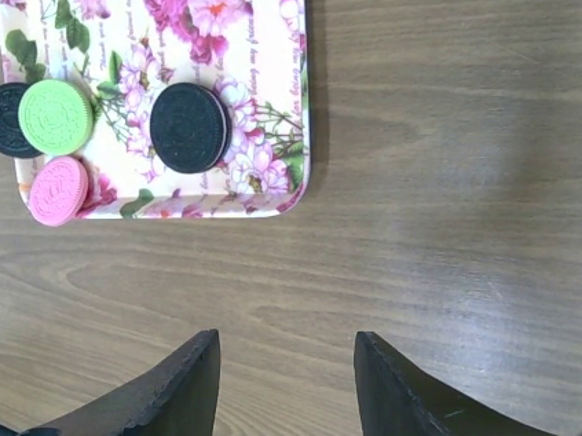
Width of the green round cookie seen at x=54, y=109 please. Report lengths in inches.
Somewhere near 2 in.
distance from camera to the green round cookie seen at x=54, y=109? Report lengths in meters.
Maybe 0.32 m.
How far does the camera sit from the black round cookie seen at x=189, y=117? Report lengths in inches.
Depth: 11 in.
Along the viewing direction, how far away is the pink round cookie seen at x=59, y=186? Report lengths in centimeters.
33 cm, roughly.
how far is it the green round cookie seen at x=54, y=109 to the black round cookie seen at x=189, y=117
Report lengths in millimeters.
100 mm
